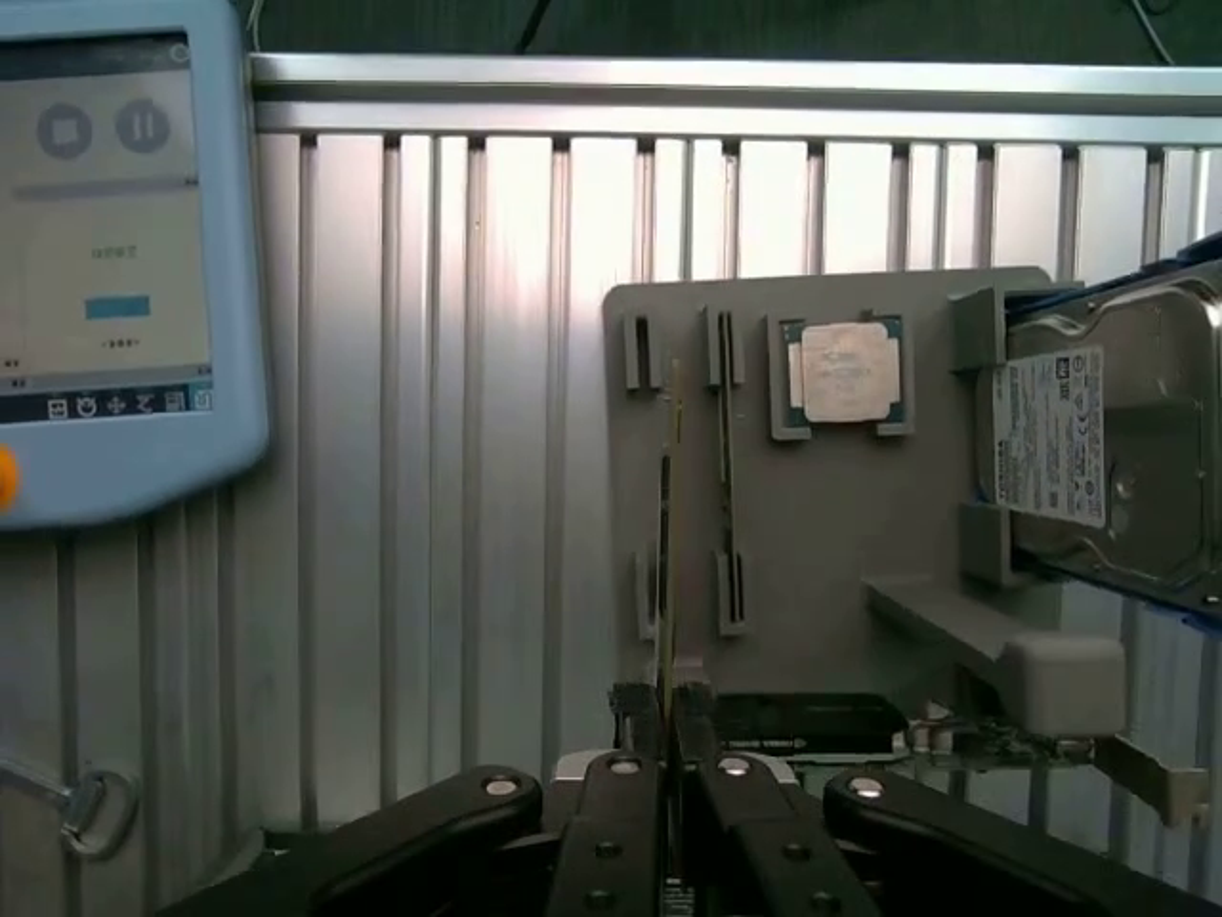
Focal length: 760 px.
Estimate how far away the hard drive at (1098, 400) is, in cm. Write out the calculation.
True size ≈ 10.1 cm
Edge pixels: (1098, 289), (1098, 583)
Size in pixels = 583 - 289 = 294 px
Depth = focal length · true size / size in pixels = 760 · 10.1 / 294 = 26.1 cm
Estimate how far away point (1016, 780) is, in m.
0.361
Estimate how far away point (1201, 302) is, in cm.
20.8
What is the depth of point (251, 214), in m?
0.329
